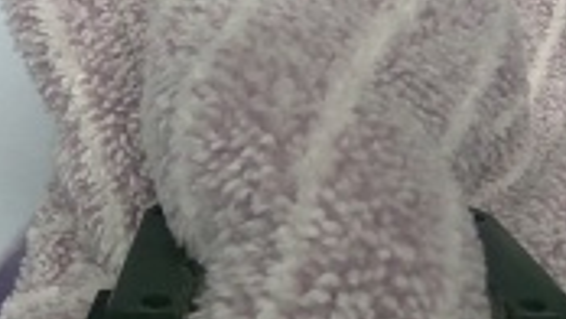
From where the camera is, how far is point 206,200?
0.076 m

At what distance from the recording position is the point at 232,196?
0.245 feet

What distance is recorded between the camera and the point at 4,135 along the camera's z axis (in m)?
0.142

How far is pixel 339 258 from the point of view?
0.070 m

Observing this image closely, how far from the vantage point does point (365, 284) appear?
0.069m

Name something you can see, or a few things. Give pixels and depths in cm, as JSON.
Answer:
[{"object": "towel", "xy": [333, 281], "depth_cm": 6.8}]

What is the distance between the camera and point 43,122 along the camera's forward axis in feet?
0.473

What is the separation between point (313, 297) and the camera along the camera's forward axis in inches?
2.63

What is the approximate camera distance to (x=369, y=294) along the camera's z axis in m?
0.068
